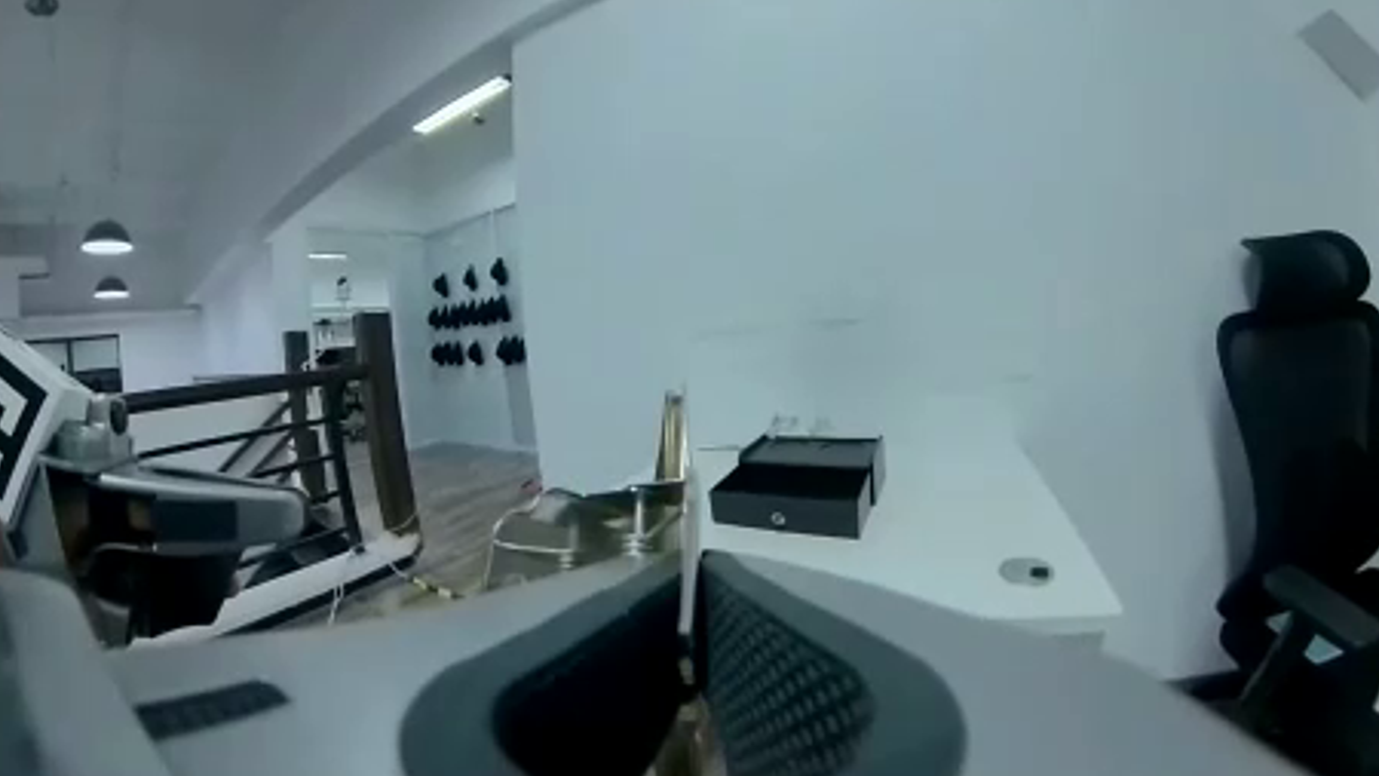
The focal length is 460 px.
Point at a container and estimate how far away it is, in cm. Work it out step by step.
Location: (798, 480)
Opposite edges: (718, 483), (878, 488)
Apparent size = √((878 - 718)² + (488 - 483)²) = 160 px
Real size ≈ 26.4 cm
Distance from the camera = focal length × real size / apparent size = 460 × 26.4 / 160 = 75.9 cm
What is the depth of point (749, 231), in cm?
114.0
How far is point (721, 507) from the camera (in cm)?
71.7
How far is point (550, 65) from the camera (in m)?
1.415
